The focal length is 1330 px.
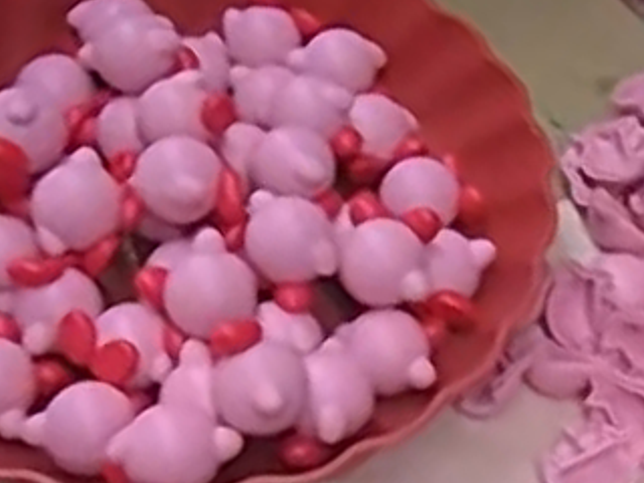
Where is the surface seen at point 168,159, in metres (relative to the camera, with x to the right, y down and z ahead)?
(-0.051, -0.027, 0.455)

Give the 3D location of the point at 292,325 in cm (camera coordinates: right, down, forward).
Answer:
(-0.9, 2.8, 43.8)

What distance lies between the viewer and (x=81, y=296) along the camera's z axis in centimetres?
45.2

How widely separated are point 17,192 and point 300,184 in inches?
3.93

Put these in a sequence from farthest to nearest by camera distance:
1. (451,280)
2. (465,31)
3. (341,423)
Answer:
(465,31), (451,280), (341,423)

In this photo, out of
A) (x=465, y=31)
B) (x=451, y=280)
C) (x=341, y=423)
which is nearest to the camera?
(x=341, y=423)

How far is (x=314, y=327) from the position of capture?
17.51 inches

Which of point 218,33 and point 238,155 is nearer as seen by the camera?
point 238,155

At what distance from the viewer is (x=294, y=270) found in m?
0.444

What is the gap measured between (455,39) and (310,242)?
12.2cm

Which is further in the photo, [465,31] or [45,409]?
[465,31]

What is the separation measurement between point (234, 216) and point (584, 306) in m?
0.127

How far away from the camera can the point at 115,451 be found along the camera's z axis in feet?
1.305

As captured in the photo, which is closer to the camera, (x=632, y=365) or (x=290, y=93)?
(x=632, y=365)

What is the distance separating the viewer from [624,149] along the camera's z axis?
50.2cm

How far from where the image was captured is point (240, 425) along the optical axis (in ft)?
1.314

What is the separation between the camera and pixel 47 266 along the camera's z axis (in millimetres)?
450

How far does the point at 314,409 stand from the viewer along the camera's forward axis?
16.21 inches

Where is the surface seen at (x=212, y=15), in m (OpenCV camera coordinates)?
(-0.044, -0.092, 0.552)

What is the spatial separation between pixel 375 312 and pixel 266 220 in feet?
0.157

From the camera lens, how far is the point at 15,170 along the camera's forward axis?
471mm

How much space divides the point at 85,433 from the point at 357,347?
0.300ft

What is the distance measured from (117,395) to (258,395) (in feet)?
0.206
